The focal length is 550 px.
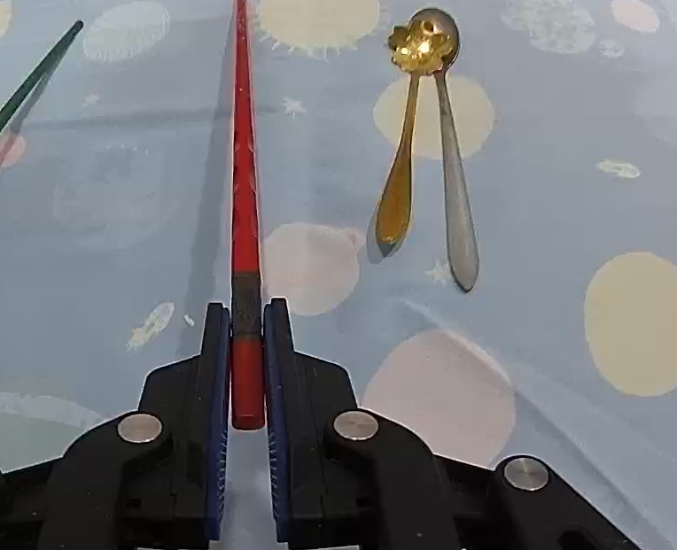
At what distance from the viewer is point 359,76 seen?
22.8cm

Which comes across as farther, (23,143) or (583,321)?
(23,143)

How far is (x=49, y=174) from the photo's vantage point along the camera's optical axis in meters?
0.201

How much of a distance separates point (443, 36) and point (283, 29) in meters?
0.076

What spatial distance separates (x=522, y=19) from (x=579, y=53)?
3.5 cm

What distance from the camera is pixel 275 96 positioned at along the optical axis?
220 mm

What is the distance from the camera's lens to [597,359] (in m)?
0.169

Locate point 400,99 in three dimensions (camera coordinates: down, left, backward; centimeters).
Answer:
(-7.3, -2.8, -22.3)

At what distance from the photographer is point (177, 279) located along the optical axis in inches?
7.18

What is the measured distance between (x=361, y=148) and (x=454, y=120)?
42 millimetres

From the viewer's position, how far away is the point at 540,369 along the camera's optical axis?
0.552ft

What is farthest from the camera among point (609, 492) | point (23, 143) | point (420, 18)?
point (420, 18)

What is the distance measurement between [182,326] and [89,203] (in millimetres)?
66

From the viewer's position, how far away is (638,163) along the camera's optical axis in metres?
0.203

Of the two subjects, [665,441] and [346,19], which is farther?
[346,19]

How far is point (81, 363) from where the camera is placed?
0.549 feet

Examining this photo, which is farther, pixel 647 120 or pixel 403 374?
pixel 647 120

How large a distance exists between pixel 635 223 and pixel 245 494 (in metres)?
0.167

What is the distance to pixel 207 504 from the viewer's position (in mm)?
67

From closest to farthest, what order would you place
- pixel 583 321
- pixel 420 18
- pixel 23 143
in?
1. pixel 583 321
2. pixel 23 143
3. pixel 420 18

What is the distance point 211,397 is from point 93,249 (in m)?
0.125

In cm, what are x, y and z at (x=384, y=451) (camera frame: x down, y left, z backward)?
(2.4, -0.7, -7.4)

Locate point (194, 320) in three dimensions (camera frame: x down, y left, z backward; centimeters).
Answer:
(1.5, 4.6, -17.6)
